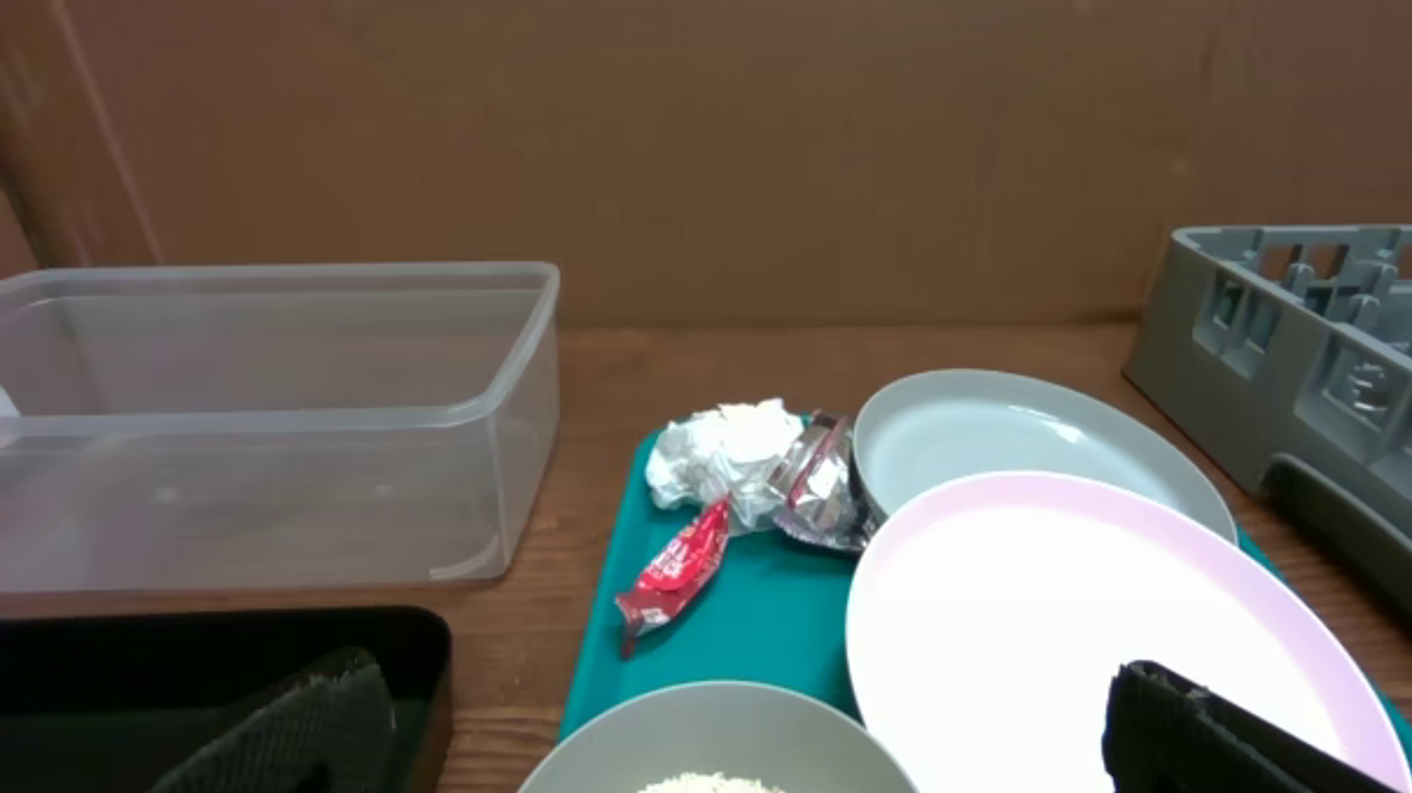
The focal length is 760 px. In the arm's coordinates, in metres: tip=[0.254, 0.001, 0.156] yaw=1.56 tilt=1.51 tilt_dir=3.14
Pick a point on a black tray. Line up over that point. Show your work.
Black tray: at (117, 684)
Where the gripper would land: below the picture
Gap right in the picture ≈ -0.239 m
Gap up in the picture ≈ 0.132 m
Picture right, in the arm's axes = (cos(yaw), sin(yaw)) = (cos(1.56), sin(1.56)) = (0.011, 1.000)
Picture up, in the arm's axes = (-sin(yaw), cos(yaw)) = (-1.000, 0.011)
Move = gap right · picture right + gap up · picture up = -0.239 · (0.011, 1.000) + 0.132 · (-1.000, 0.011) = (-0.135, -0.238) m
New position = tip + move = (0.254, 0.001) + (-0.135, -0.238) = (0.119, -0.237) m
Length of the move = √((-0.135)² + (-0.238)²) = 0.274 m
Already lined up (within 0.02 m)? 0.274 ≥ 0.02, so no
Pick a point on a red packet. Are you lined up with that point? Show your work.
Red packet: at (670, 581)
Where the gripper would land: below the picture
Gap right in the picture ≈ -0.033 m
Gap up in the picture ≈ 0.187 m
Picture right, in the arm's axes = (cos(yaw), sin(yaw)) = (cos(1.56), sin(1.56)) = (0.011, 1.000)
Picture up, in the arm's axes = (-sin(yaw), cos(yaw)) = (-1.000, 0.011)
Move = gap right · picture right + gap up · picture up = -0.033 · (0.011, 1.000) + 0.187 · (-1.000, 0.011) = (-0.187, -0.031) m
New position = tip + move = (0.254, 0.001) + (-0.187, -0.031) = (0.067, -0.030) m
Length of the move = √((-0.187)² + (-0.031)²) = 0.190 m
Lined up (within 0.02 m)? 0.190 ≥ 0.02, so no
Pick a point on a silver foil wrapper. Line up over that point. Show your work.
Silver foil wrapper: at (822, 516)
Where the gripper would land: below the picture
Gap right in the picture ≈ 0.035 m
Gap up in the picture ≈ 0.216 m
Picture right, in the arm's axes = (cos(yaw), sin(yaw)) = (cos(1.56), sin(1.56)) = (0.011, 1.000)
Picture up, in the arm's axes = (-sin(yaw), cos(yaw)) = (-1.000, 0.011)
Move = gap right · picture right + gap up · picture up = 0.035 · (0.011, 1.000) + 0.216 · (-1.000, 0.011) = (-0.216, 0.037) m
New position = tip + move = (0.254, 0.001) + (-0.216, 0.037) = (0.038, 0.038) m
Length of the move = √((-0.216)² + 0.037²) = 0.219 m
Already lined up (within 0.02 m)? 0.219 ≥ 0.02, so no
